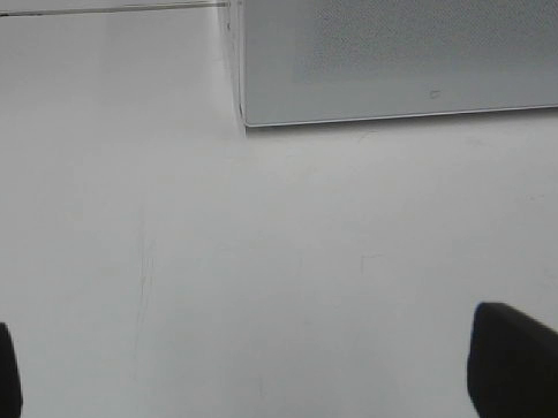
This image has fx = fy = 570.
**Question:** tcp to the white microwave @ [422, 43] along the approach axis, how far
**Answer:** 0.384m

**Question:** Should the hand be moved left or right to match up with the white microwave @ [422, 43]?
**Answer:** Right

